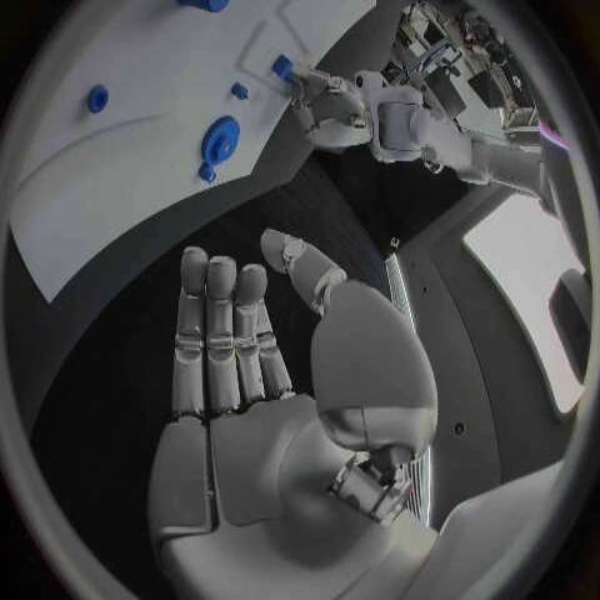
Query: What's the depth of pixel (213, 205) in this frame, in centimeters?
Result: 30.8 cm.
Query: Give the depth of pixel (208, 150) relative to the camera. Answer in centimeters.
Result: 16.3 cm.
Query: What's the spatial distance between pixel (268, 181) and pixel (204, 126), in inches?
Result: 14.4 in.
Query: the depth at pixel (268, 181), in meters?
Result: 0.481 m.
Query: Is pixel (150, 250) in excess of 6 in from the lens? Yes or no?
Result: Yes.
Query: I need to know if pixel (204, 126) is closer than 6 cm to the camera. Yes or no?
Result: No.
